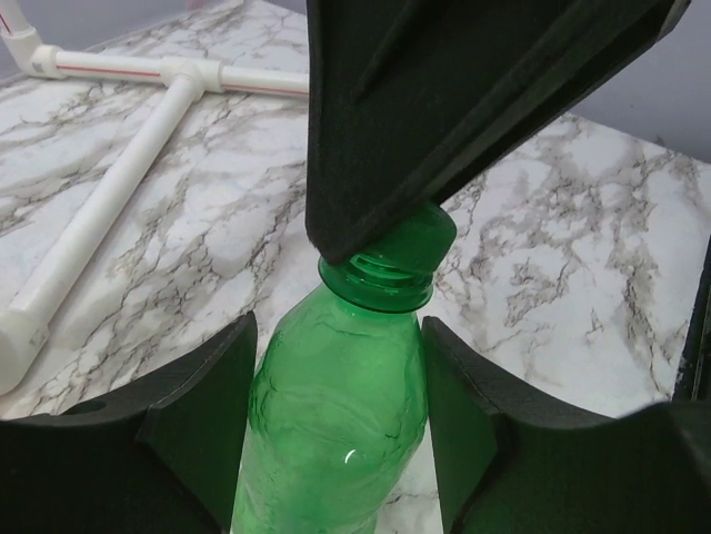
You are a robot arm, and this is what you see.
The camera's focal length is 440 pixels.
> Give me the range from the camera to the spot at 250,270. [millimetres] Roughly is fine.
About 339 mm.
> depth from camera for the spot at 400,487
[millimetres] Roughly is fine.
That's 246 mm.
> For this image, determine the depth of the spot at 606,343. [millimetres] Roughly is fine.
It's roughly 317 mm from the lens.
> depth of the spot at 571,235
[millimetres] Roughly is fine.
386 mm, roughly.
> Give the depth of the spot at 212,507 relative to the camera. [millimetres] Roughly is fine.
Close to 100 mm.
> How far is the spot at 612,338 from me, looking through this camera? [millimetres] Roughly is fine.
Its depth is about 319 mm.
